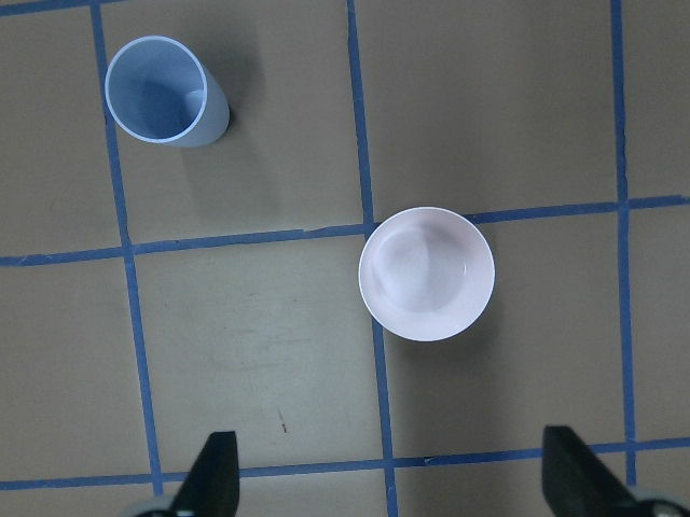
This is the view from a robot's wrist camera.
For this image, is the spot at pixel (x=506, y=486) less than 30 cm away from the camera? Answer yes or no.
No

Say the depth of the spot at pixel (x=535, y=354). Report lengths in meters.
About 0.487 m

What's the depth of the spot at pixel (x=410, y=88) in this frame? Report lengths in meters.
About 0.458 m

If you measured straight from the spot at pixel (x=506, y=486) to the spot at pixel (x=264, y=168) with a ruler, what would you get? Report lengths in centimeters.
About 39.2 cm

